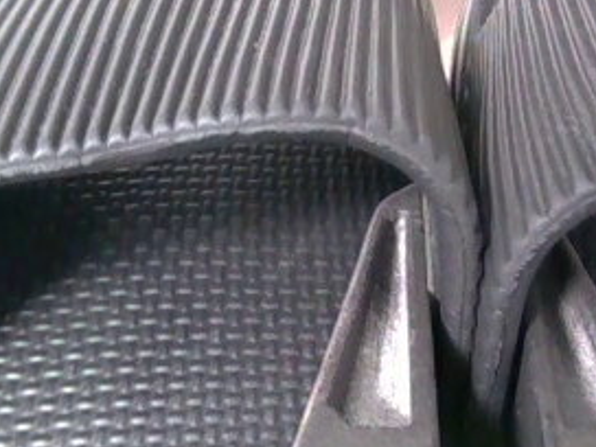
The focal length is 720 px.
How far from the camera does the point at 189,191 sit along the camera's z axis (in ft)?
0.661

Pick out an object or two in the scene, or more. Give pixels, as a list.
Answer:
- ribbed black rubber slippers (239, 51)

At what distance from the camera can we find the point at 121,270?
0.189 m

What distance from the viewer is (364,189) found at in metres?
0.196

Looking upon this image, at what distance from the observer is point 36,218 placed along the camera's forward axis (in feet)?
0.649

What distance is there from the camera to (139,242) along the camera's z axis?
0.194m

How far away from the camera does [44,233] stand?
0.195 m

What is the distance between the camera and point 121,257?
19.1cm
